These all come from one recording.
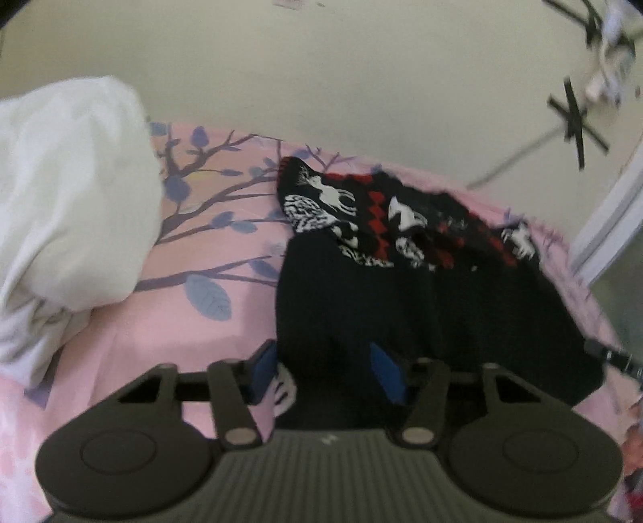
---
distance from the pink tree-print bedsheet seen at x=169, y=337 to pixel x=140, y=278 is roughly 55mm
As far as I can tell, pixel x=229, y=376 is 87mm from the camera.
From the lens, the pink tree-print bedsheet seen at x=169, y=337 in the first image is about 171mm away.
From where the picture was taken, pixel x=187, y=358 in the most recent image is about 166mm away.
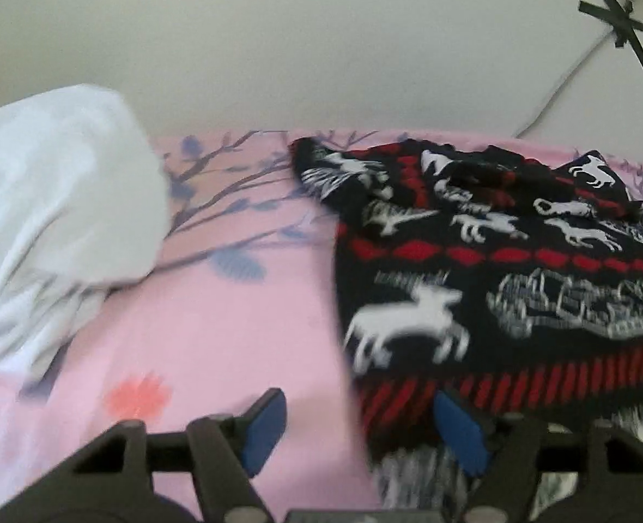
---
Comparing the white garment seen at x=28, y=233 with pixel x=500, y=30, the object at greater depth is pixel x=500, y=30.
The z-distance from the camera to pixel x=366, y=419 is 144mm.
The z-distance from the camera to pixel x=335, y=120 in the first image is 379mm.
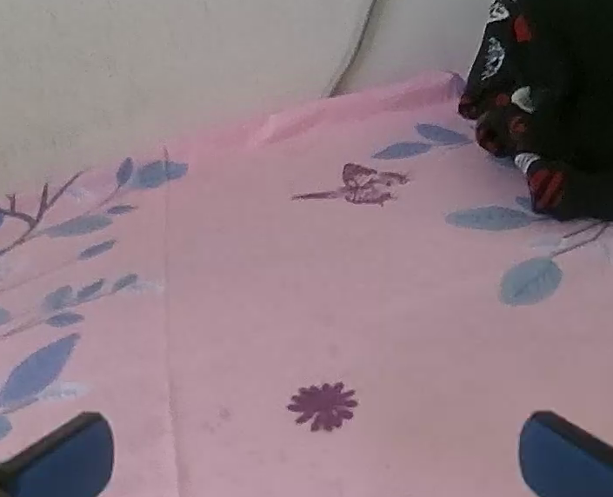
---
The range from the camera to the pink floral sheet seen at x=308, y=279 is 318mm.
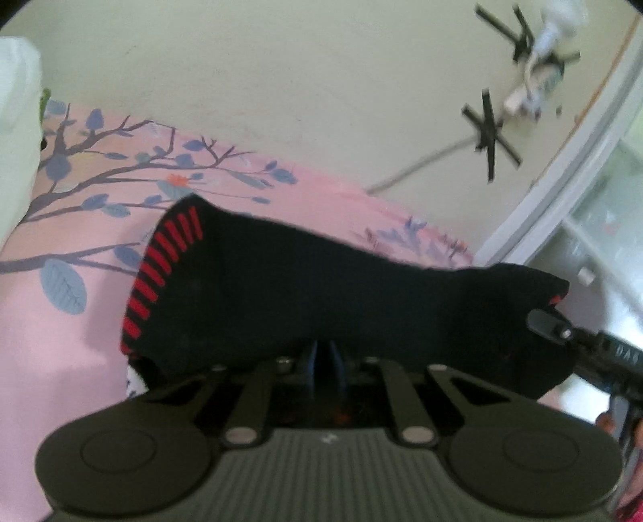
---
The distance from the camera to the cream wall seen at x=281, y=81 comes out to 326mm.
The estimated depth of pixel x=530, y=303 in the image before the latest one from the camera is 265mm.
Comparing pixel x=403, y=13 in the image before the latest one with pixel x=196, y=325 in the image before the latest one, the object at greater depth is pixel x=403, y=13 in the image before the latest one.
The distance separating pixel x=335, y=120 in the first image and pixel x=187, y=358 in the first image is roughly 356mm.
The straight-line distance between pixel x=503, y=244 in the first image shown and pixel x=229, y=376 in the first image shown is 392mm.
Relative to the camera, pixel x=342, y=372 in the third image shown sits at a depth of 254mm.
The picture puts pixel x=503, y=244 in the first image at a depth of 358mm.
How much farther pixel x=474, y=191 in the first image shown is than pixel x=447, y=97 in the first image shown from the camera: 119mm.
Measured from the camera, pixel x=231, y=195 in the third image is 426mm away.
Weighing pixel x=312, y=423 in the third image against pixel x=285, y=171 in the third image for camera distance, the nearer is pixel x=312, y=423 in the third image.
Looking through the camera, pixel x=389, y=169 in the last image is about 471mm away.
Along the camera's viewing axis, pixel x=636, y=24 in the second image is 399mm out.
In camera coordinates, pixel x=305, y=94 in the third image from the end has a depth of 471mm.
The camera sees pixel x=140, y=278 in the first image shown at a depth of 191mm.
